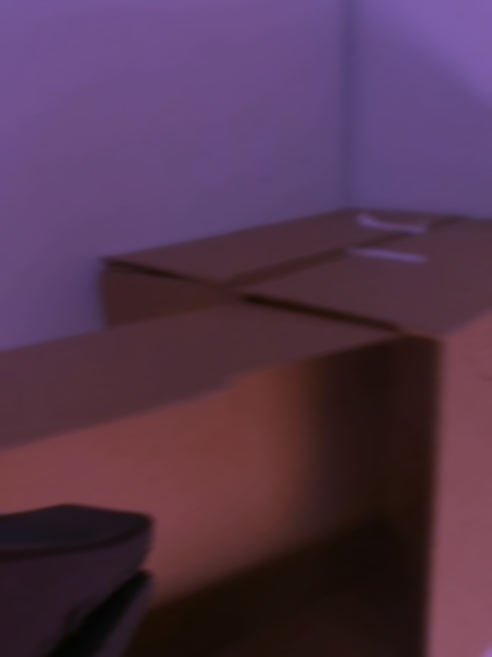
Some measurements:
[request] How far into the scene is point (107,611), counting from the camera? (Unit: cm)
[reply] Somewhere near 9.7 cm.
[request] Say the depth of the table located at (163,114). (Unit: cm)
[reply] Estimated at 49.0 cm.
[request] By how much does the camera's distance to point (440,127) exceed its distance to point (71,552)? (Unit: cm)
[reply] Something like 45.9 cm.
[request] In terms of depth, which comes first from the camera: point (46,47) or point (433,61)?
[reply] Point (46,47) sits closer.
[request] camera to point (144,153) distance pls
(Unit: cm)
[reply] It's roughly 48.2 cm from the lens.
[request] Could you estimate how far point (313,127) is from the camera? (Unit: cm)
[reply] 60.8 cm, roughly.
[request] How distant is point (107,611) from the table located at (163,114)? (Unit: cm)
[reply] Close to 44.8 cm.
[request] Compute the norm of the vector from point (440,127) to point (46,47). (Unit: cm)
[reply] I'd say 32.9 cm.
